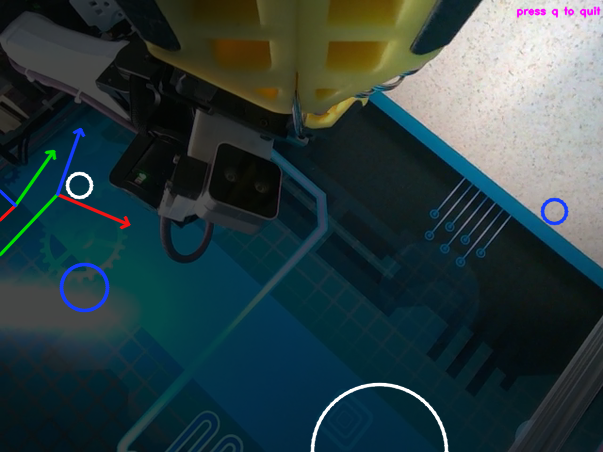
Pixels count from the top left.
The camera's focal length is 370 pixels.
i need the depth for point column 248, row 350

Approximately 24.8 in

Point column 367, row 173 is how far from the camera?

Approximately 27.8 in

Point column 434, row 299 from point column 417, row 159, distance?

Approximately 10.6 in

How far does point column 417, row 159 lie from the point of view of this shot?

Approximately 28.1 in

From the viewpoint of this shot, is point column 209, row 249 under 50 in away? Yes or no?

Yes

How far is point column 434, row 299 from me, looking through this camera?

Approximately 25.9 in

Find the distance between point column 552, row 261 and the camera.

Approximately 26.7 in

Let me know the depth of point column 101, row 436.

Approximately 23.4 in

